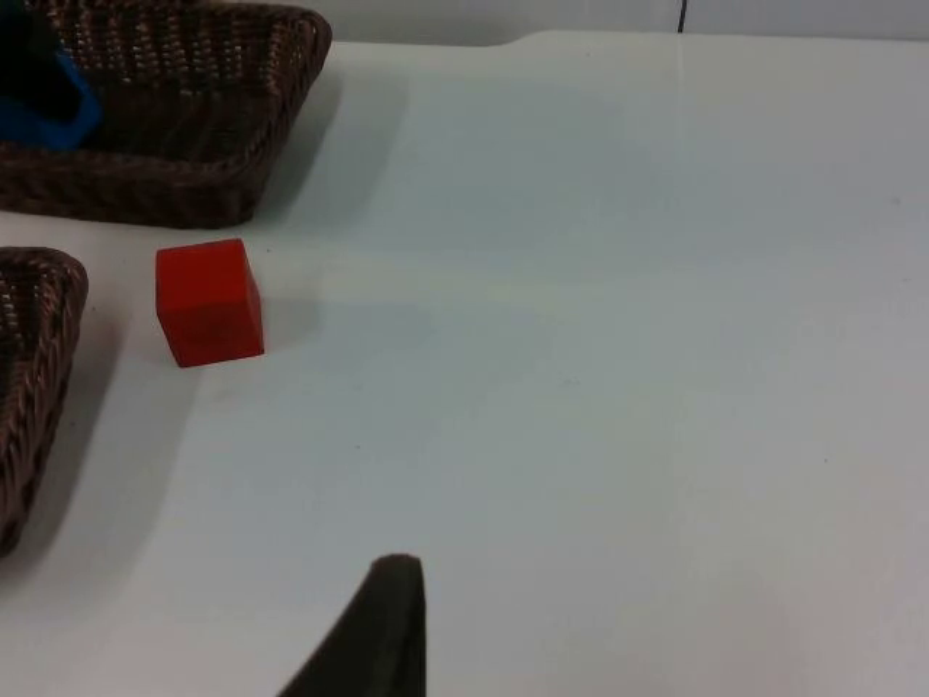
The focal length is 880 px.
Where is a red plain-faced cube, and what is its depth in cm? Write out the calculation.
Pixel: (208, 301)
Edge pixels: (199, 244), (216, 360)
Apparent span = sqrt((216 - 199)^2 + (360 - 244)^2) = 117 px
Real span ≈ 6.6 cm
Distance from the camera = focal length * real span / apparent span = 880 * 6.6 / 117 = 49.6 cm
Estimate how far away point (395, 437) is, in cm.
46.7
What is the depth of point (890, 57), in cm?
68.9
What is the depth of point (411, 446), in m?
0.46
